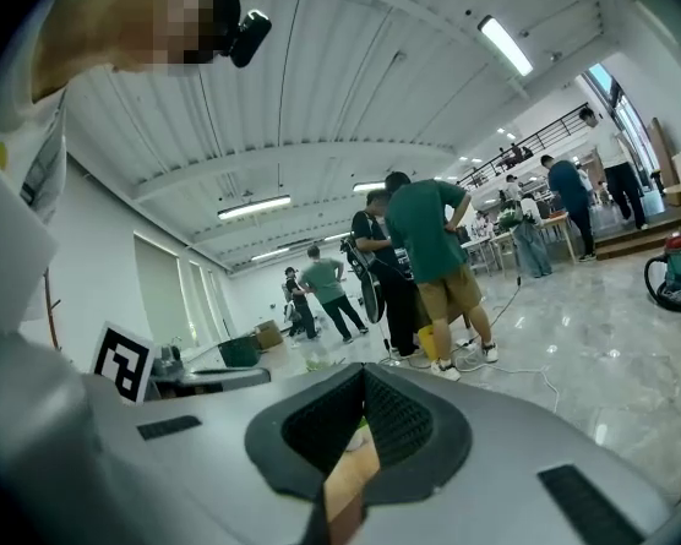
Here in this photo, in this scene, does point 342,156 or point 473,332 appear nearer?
point 473,332

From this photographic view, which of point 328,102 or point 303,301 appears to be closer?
point 328,102

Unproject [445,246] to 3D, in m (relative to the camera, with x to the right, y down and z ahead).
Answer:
(0.664, -0.165, 1.060)

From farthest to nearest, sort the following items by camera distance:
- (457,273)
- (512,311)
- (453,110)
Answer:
(453,110), (512,311), (457,273)

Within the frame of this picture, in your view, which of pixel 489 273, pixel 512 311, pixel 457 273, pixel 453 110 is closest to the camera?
pixel 457 273

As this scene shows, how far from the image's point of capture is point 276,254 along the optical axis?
5.216 metres

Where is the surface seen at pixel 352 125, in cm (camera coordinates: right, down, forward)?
(11.2, -197.6, 210.1)

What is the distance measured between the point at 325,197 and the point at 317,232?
136.2 cm

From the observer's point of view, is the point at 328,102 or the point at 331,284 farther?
the point at 331,284

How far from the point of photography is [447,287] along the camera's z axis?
1167mm

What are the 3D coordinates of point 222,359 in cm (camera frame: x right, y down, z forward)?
(-178.1, 128.1, 241.9)

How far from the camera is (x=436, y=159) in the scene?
342.6 cm

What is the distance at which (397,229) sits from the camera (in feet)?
4.089

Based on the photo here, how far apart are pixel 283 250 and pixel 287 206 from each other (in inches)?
62.08

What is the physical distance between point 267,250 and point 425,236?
4683 mm

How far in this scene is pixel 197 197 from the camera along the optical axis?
239.3cm

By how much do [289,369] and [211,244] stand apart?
337.3 cm

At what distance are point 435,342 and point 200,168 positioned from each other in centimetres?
303.8

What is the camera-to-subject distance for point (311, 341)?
3852 mm

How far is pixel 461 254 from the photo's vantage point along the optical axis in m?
1.066

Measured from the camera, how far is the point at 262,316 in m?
5.188

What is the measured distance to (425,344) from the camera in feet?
4.763

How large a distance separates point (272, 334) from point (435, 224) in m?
4.909
